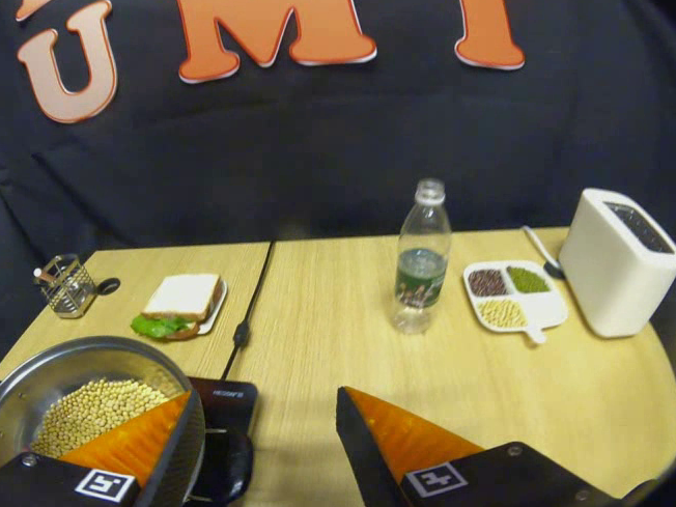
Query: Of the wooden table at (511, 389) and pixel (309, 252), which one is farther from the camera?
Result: Pixel (309, 252)
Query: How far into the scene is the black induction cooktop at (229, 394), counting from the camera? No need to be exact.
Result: 0.29 m
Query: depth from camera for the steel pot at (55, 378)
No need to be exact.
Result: 0.26 m
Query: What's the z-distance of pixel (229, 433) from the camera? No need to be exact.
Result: 0.24 m
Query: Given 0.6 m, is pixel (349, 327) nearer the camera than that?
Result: Yes
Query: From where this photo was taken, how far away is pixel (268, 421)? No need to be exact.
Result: 0.29 m
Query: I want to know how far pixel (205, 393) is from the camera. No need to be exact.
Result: 0.29 m
